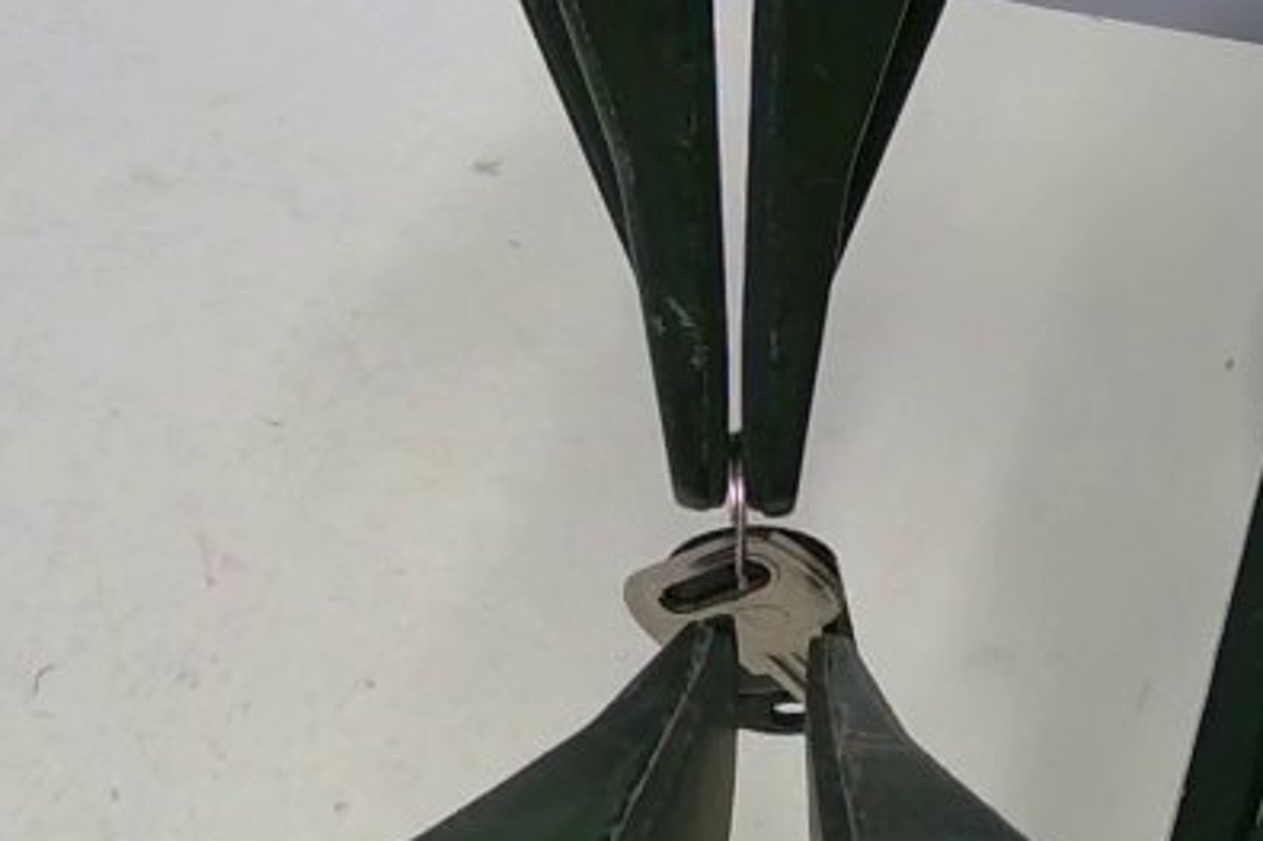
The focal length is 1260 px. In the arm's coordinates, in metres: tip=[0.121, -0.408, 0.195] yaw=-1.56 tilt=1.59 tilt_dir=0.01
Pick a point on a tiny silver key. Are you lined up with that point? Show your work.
Tiny silver key: pixel (791, 596)
Where the gripper would land if it went straight down: (766, 657)
Gap right in the picture ≈ 0.003 m
Gap up in the picture ≈ 0.006 m
Picture right, in the arm's axes = (cos(yaw), sin(yaw)) = (cos(-1.56), sin(-1.56)) = (0.011, -1.000)
Picture up, in the arm's axes = (-sin(yaw), cos(yaw)) = (1.000, 0.011)
Move = gap right × picture right + gap up × picture up = 0.003 × (0.011, -1.000) + 0.006 × (1.000, 0.011) = (0.006, -0.003) m
Target = tip + move = (0.121, -0.408) + (0.006, -0.003) = (0.127, -0.411) m
Length of the move = √(0.006² + (-0.003)²) = 0.007 m
Lined up (within 0.02 m)? 0.007 < 0.02, so yes
